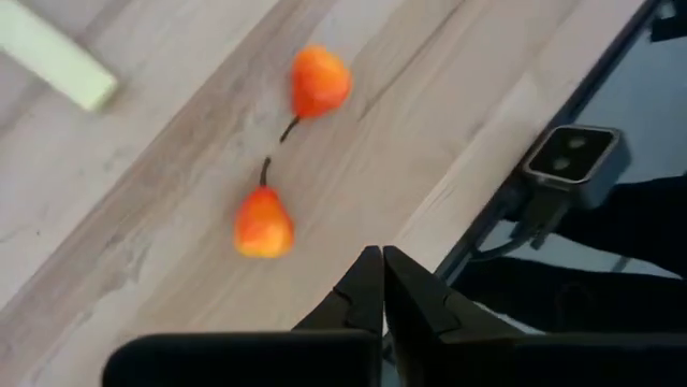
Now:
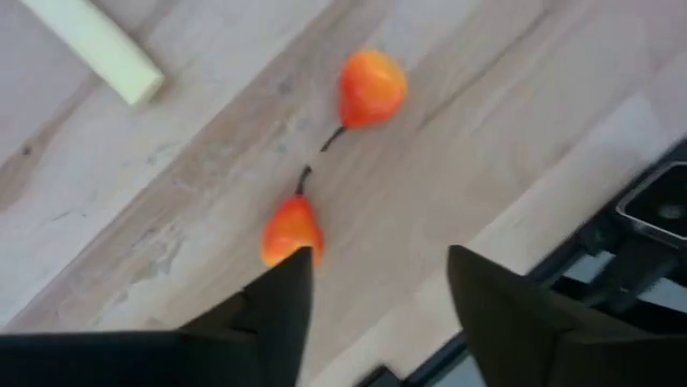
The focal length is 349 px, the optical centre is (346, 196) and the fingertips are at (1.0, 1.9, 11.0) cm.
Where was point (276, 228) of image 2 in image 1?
[247, 218]
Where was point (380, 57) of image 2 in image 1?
[324, 52]
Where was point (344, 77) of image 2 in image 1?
[294, 72]
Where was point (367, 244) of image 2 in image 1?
[329, 224]
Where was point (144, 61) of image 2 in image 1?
[96, 66]
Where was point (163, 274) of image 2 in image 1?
[132, 283]
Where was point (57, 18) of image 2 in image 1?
out of view
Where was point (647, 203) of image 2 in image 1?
[544, 160]
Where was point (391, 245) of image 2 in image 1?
[350, 223]
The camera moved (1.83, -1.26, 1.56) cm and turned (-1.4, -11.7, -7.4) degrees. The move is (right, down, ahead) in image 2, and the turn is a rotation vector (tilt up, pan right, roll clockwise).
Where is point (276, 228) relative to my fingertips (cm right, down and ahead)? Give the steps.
Match in image 1: (247, 218)
Lens distortion: small
With the camera's turn undone = (247, 218) rotated by (1.4, 11.7, 7.4) degrees = (319, 201)
Disparity in x = 319 - 276 = 43 px
Pixels from centre = 319 - 346 = -27 px
Depth = (focal length * move right - pixels from centre * move ahead) / disparity = (349 * 1.83 - (-27) * 1.56) / 43 = (638.67 - (-42.12)) / 43 = 680.79 / 43 = 15.8 cm
Right of the camera = (x - centre x) * depth / focal length = (276 - 346) * 15.8 / 349 = -3.2 cm
Down from the camera = (y - centre y) * depth / focal length = (228 - 196) * 15.8 / 349 = 1.4 cm
Offset = (right, down, depth) - fingertips = (-3.2, 1.4, 15.8) - (1.0, 1.9, 11.0) = (-4.2, -0.5, 4.8) cm
If I closed now, would that point be between the fingertips? no
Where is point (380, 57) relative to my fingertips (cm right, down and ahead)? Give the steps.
Match in image 1: (324, 52)
Lens distortion: small
With the camera's turn undone = (324, 52) rotated by (1.4, 11.7, 7.4) degrees = (415, 43)
Disparity in x = 415 - 380 = 35 px
Pixels from centre = 415 - 346 = 69 px
Depth = (focal length * move right - pixels from centre * move ahead) / disparity = (349 * 1.83 - 69 * 1.56) / 35 = (638.67 - 107.64) / 35 = 531.03 / 35 = 15.2 cm
Right of the camera = (x - centre x) * depth / focal length = (380 - 346) * 15.2 / 349 = 1.5 cm
Down from the camera = (y - centre y) * depth / focal length = (57 - 196) * 15.2 / 349 = -6.1 cm
Offset = (right, down, depth) - fingertips = (1.5, -6.1, 15.2) - (1.0, 1.9, 11.0) = (0.5, -8.0, 4.2) cm
If I closed now, would that point be between the fingertips? no
